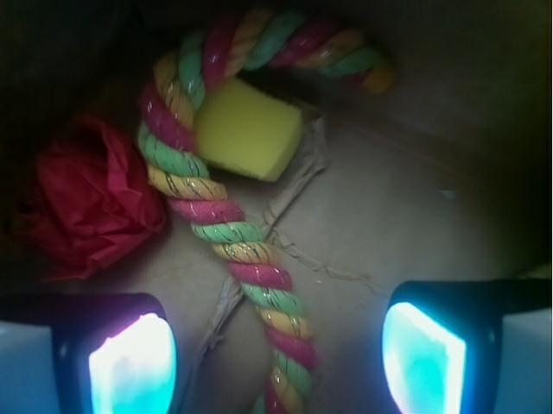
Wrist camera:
Query: Say which is more distant from the camera: point 100,160 or point 240,297.
Result: point 240,297
Query: Guess how far point 334,172 is from the lens. (in m)
Result: 0.131 m
Query: Can you tell if point 377,145 is closer to the camera than point 61,199? Yes or no?
Result: no
Query: How far is point 206,272 from where the picture was taken? (in m)
Result: 0.125 m
Query: How far would I have to move to get from point 334,172 to point 274,21 in a straight line? (in m)
Result: 0.066 m
